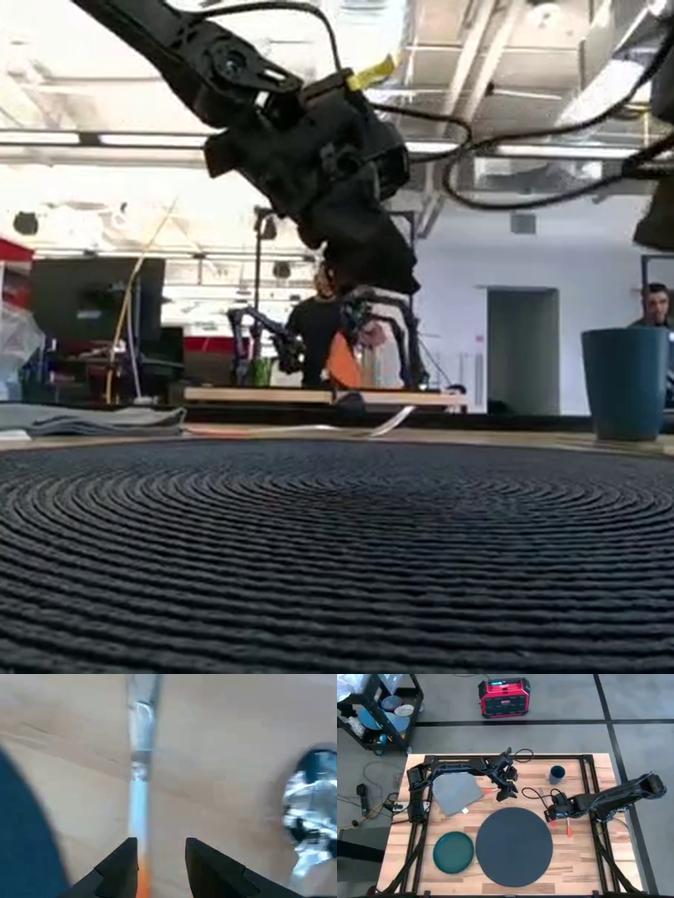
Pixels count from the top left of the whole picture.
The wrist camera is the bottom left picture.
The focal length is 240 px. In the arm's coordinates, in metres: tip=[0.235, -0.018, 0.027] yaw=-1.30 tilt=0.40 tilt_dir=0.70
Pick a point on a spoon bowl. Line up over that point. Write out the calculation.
Spoon bowl: pixel (320, 811)
Where the gripper would land: (168, 839)
Error right in the picture ≈ 0.086 m
Error up in the picture ≈ 0.017 m
Picture right, in the arm's axes = (cos(yaw), sin(yaw)) = (cos(-1.30), sin(-1.30)) = (0.267, -0.964)
Picture up, in the arm's axes = (-sin(yaw), cos(yaw)) = (0.964, 0.267)
Move = error right * picture right + error up * picture up = 0.086 * (0.267, -0.964) + 0.017 * (0.964, 0.267) = (0.039, -0.078) m
Target = tip + move = (0.235, -0.018) + (0.039, -0.078) = (0.274, -0.096) m
Length of the move = sqrt(0.039^2 + (-0.078)^2) = 0.087 m
Already lined up (within 0.02 m)? 0.087 >= 0.02, so no
